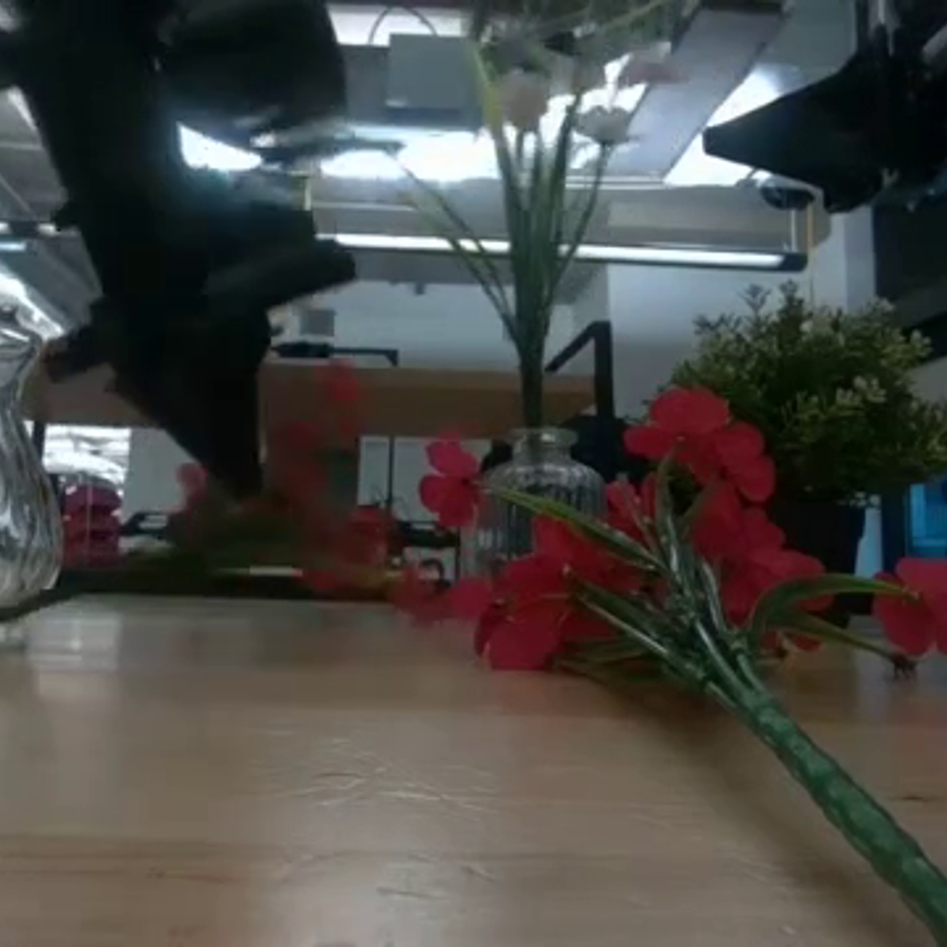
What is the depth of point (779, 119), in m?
0.389
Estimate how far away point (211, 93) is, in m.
0.351
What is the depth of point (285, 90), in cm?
36.1
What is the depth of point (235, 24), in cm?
33.9
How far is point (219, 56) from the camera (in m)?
0.342
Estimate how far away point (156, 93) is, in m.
0.358
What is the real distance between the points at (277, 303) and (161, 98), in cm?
12.3
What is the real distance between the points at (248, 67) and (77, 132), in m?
0.074
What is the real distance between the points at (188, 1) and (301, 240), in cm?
11.2
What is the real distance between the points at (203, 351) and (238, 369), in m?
0.037
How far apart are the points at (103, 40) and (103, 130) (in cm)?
3.4
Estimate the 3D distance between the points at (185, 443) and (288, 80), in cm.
16.3
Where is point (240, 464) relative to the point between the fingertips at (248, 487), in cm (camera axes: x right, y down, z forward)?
-0.2, -1.1, -1.2
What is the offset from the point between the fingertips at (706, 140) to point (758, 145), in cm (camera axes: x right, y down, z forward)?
1.9, 0.8, -1.4
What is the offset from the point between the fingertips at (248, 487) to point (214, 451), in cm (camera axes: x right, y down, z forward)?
-1.2, -1.7, -2.1
